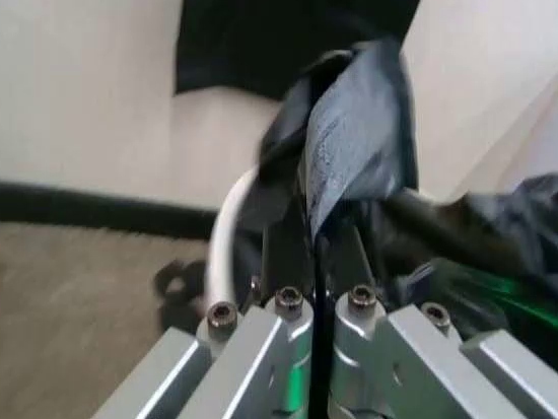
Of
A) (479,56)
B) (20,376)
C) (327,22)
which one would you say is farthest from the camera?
(479,56)

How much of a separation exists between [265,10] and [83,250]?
346 millimetres

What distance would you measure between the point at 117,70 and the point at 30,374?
10.89 inches

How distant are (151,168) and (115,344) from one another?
185mm

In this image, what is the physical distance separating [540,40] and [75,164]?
741mm

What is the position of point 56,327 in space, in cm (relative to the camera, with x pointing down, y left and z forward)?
(10.5, 26.5, 38.6)

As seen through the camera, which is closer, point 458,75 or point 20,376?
point 20,376

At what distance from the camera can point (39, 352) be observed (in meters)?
0.362

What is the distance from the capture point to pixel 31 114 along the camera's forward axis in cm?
40.0

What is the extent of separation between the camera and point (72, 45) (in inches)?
14.95

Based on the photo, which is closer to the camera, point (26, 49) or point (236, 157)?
point (26, 49)

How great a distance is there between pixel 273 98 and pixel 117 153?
0.223 metres

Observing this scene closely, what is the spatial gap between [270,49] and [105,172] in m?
0.263

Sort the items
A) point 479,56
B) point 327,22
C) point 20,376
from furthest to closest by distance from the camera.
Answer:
point 479,56
point 327,22
point 20,376

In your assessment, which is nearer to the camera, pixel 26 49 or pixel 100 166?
pixel 26 49

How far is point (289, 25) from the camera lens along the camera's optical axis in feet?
1.352

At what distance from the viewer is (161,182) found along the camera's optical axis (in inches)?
19.24

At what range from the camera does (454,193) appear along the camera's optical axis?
0.673 metres

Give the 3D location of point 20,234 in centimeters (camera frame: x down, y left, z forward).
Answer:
(2.6, 35.0, 43.9)

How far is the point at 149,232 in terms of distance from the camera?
1.686 ft

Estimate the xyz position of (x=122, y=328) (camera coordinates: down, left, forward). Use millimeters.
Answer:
(113, 199, 413)

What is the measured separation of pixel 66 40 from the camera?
375 mm

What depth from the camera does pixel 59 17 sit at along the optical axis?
0.365 m
